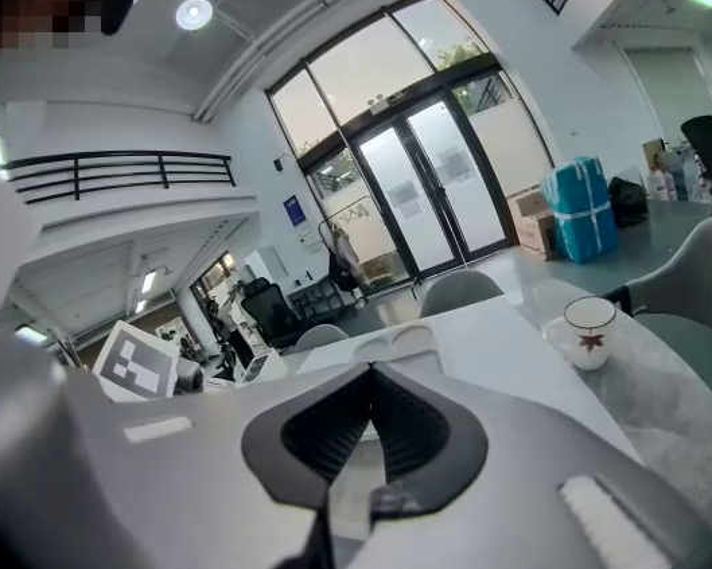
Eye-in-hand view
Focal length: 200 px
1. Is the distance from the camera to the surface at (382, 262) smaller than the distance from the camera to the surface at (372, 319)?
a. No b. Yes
a
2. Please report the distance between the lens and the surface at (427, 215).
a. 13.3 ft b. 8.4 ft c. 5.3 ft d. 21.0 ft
b
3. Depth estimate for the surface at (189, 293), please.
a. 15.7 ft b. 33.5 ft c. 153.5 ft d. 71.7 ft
a
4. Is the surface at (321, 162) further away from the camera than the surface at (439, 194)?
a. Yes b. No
a
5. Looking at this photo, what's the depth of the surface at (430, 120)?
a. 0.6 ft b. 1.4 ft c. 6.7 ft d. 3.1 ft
c
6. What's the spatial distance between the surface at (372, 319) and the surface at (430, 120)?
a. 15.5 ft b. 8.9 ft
b
